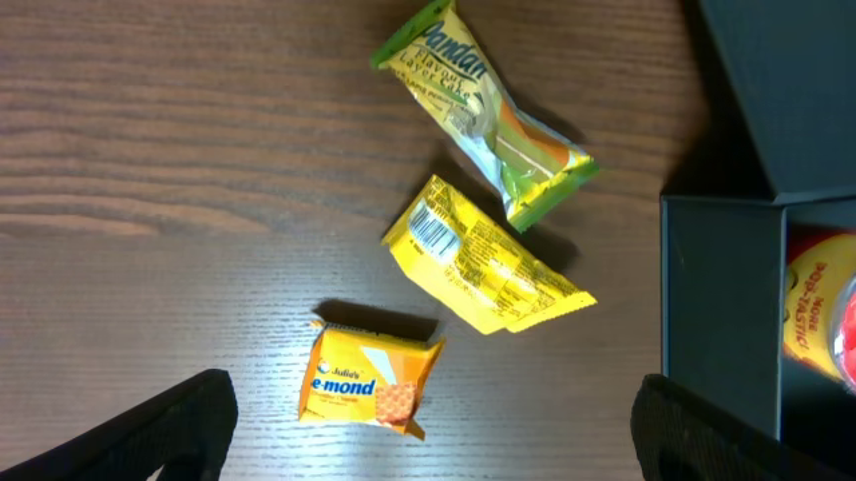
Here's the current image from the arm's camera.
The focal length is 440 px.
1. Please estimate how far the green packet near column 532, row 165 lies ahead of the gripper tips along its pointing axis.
Close to 138 millimeters.
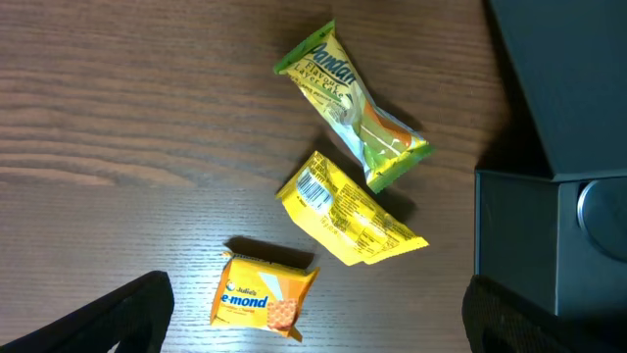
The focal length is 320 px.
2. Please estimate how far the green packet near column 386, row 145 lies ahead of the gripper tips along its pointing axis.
Close to 138 millimeters.
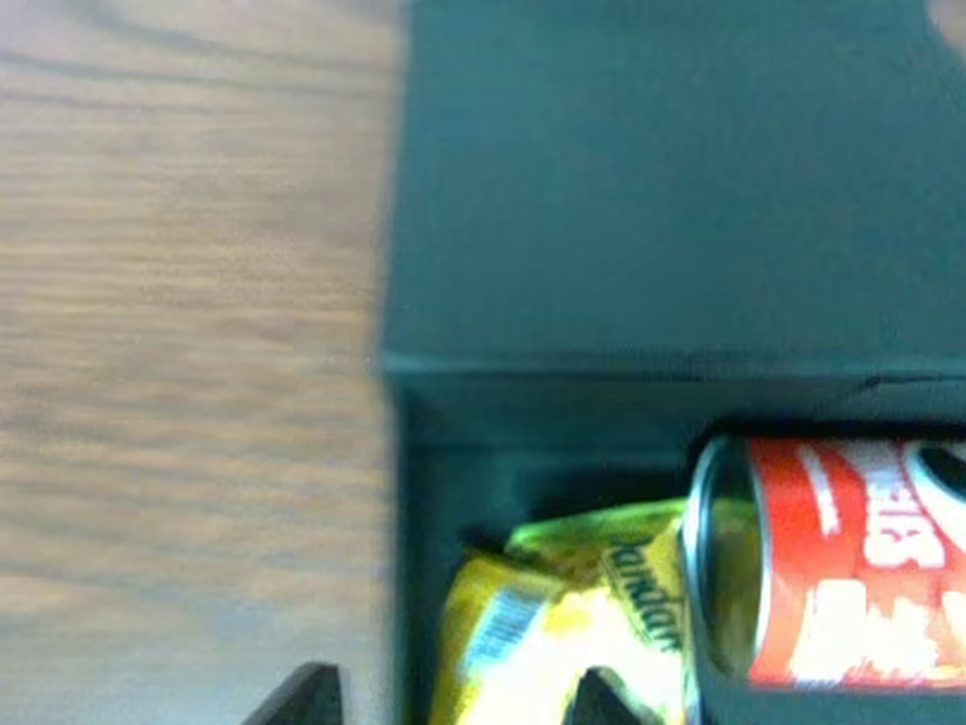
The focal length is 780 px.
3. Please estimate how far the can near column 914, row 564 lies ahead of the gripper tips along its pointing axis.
Close to 81 millimeters.
